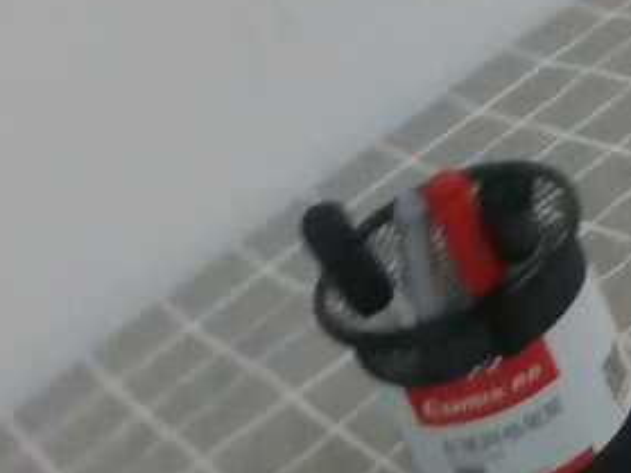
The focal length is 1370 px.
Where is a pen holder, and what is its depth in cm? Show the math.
Pixel: (510, 394)
Opposite edges: (401, 432), (604, 305)
Size in the image = sqrt((604 - 401)^2 + (432 - 305)^2) = 239 px
Real size: about 7.8 cm
Depth = focal length * real size / size in the image = 1370 * 7.8 / 239 = 44.7 cm
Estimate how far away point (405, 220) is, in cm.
40.6
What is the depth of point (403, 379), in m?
0.422
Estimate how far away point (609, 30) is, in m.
0.753
